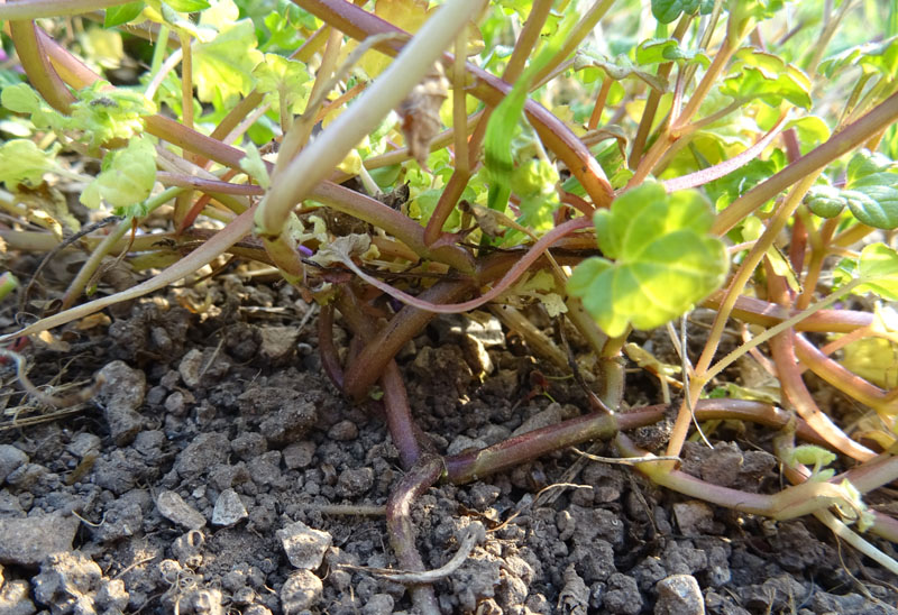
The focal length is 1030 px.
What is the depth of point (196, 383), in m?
0.238
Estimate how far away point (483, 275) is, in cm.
21.7
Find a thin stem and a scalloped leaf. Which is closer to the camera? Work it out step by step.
Thin stem: at (799, 387), depth ≈ 23.7 cm
Scalloped leaf: at (650, 259), depth ≈ 16.4 cm
Compare the depths: 16.4 < 23.7
Answer: scalloped leaf
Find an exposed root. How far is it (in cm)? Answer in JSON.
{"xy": [439, 572], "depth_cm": 19.0}
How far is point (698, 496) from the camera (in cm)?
21.6
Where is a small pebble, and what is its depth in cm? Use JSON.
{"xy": [304, 544], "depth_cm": 19.6}
